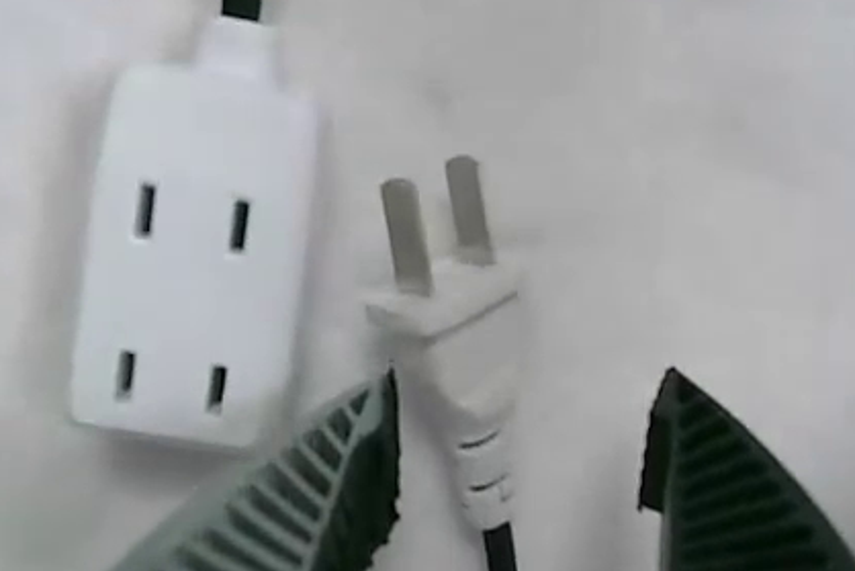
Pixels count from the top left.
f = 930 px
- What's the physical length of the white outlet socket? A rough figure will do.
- ~0.06 meters
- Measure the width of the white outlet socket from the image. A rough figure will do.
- ~0.03 meters
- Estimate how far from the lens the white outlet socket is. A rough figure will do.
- ~0.14 meters
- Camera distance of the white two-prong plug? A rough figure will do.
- ~0.14 meters
